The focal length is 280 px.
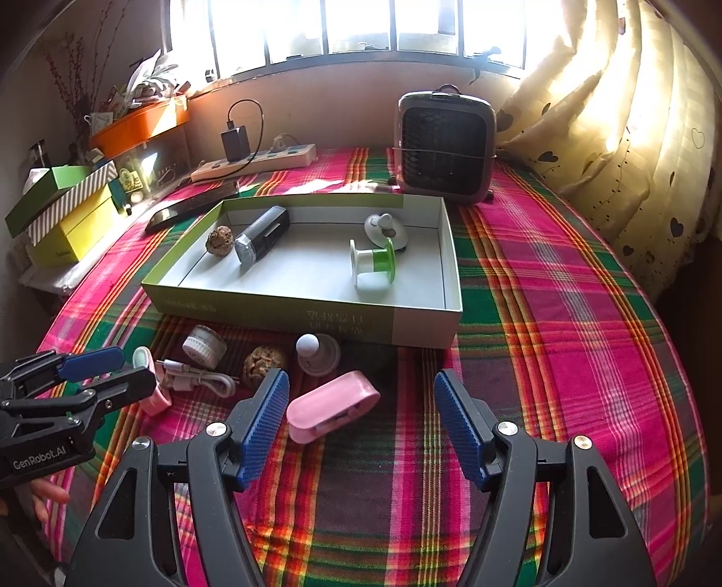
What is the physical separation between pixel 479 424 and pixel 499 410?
0.250ft

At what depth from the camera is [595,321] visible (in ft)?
0.55

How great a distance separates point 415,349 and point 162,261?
0.22 metres

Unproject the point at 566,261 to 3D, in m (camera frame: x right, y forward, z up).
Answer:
(0.213, 0.225, 0.043)

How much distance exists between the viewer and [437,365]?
0.16 m

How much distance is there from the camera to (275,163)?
0.43m

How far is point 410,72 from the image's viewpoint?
396 millimetres

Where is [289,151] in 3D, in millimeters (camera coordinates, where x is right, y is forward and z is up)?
(-124, 435, 271)

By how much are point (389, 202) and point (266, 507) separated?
252 millimetres

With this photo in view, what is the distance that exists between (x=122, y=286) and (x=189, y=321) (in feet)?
0.50

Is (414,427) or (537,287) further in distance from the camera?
(537,287)

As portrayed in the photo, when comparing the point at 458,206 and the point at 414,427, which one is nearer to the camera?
the point at 414,427

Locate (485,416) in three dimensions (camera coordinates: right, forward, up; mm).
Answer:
(41, 79, -37)

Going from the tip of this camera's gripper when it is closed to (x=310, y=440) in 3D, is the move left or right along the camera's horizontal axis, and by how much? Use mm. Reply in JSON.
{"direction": "left", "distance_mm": 25}

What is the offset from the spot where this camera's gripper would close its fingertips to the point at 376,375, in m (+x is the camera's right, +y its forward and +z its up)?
(0.009, 0.028, -0.005)

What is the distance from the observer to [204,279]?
0.23 metres

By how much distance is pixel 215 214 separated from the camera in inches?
10.27

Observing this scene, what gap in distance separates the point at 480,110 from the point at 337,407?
298 mm

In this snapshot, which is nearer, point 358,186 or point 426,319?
point 426,319

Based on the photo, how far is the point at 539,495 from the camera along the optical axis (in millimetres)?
96

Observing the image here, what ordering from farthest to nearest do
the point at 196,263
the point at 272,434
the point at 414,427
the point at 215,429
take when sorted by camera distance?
1. the point at 196,263
2. the point at 414,427
3. the point at 272,434
4. the point at 215,429

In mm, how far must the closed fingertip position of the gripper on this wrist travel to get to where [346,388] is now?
8

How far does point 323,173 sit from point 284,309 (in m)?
0.32

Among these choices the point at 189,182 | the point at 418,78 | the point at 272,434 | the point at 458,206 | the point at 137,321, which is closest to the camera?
the point at 272,434

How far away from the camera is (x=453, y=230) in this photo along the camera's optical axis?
0.26m

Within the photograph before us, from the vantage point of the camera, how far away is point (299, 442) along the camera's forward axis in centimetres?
12.4

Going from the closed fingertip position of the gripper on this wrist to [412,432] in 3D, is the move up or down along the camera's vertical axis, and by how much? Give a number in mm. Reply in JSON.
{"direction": "down", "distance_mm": 31}
